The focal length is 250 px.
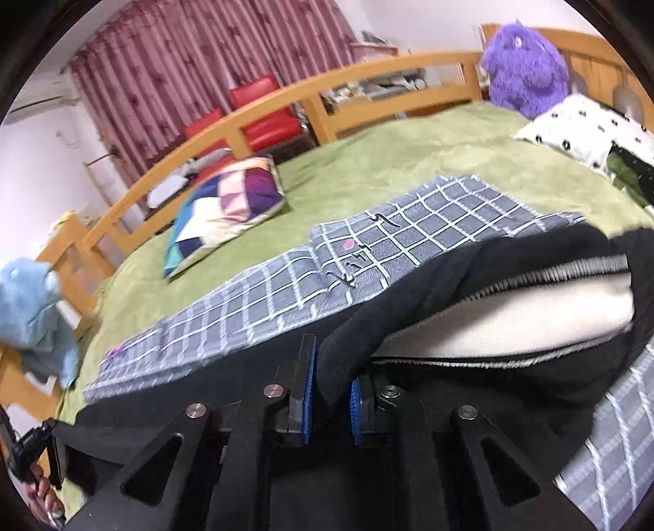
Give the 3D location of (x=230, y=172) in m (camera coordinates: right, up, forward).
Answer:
(-0.288, 0.300, 0.632)

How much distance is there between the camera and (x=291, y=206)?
55.6cm

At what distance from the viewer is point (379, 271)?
30.7 cm

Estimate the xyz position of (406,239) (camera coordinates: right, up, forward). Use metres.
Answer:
(0.103, 0.052, 0.334)

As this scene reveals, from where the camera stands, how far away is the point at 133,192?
2.245ft

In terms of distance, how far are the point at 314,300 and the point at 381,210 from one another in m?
0.20

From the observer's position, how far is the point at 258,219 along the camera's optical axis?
1.772ft

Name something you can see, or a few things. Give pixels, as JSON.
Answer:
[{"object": "purple furry toy", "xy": [523, 69]}, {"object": "white pillow", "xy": [581, 126]}]

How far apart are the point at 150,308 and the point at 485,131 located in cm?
103.8

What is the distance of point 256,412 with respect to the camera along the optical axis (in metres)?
0.06

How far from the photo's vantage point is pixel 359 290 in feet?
0.97

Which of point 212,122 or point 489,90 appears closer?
point 489,90

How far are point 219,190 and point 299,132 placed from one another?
42.72 inches

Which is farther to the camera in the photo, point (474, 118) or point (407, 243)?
point (474, 118)

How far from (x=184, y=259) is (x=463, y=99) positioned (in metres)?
1.13

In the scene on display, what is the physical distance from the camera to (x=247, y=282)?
404 mm

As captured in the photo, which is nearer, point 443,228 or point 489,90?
point 443,228

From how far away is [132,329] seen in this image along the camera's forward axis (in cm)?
48.3
